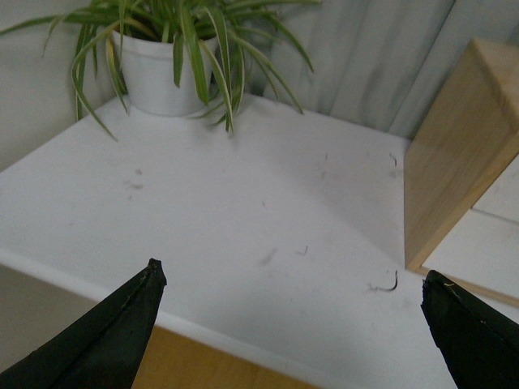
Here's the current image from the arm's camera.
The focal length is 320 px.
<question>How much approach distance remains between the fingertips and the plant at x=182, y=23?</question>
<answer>Roughly 42.5 cm</answer>
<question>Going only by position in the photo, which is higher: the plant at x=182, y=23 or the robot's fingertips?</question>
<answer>The plant at x=182, y=23</answer>
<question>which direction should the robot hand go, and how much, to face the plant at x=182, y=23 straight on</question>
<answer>Left 11.4 cm, then up 5.7 cm</answer>
